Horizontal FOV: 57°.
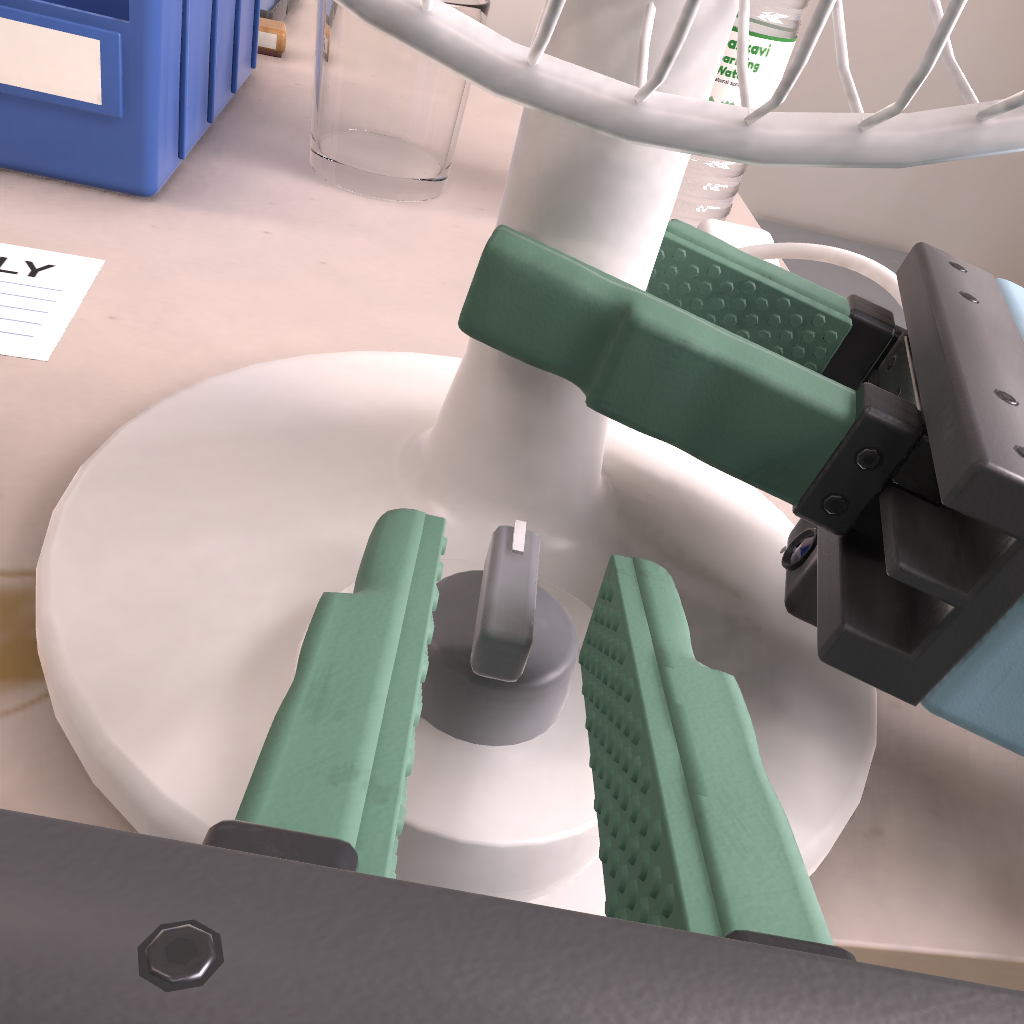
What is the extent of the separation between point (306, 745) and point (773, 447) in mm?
111

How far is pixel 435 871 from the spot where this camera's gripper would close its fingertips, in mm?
49

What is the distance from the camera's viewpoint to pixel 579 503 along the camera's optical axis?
0.708ft

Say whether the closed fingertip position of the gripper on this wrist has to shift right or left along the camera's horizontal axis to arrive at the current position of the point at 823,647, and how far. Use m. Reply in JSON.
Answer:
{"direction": "right", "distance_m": 0.054}

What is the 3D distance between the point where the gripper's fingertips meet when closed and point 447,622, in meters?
0.02

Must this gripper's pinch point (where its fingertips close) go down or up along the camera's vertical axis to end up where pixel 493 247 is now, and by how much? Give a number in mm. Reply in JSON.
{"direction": "up", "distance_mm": 60}

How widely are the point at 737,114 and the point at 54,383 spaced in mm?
223

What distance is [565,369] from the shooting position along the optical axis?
179 millimetres

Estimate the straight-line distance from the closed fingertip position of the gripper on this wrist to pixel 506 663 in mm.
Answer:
13

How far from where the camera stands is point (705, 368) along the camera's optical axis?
0.552ft

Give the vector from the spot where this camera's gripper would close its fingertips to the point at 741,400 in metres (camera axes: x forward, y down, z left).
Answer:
(0.017, -0.032, -0.041)

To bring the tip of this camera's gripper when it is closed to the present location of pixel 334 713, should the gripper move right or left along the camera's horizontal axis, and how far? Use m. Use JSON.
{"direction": "left", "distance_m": 0.019}

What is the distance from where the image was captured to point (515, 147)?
0.593 ft

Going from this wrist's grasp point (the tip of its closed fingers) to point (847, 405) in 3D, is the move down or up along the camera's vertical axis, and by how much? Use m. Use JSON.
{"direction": "up", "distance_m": 0.031}

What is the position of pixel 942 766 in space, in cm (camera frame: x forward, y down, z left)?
(24.1, 6.5, -11.0)

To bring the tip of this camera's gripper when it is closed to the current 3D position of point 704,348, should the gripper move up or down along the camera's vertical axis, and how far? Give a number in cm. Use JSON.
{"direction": "up", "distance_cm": 4.1}

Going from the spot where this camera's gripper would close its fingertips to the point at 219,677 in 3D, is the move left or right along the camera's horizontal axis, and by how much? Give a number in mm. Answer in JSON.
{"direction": "left", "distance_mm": 58}

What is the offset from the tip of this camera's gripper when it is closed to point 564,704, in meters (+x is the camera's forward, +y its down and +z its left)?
(0.026, 0.024, -0.009)

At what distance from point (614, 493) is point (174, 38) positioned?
290 millimetres

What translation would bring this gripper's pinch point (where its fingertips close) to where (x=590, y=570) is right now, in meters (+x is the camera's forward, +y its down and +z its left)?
(0.060, 0.001, -0.017)
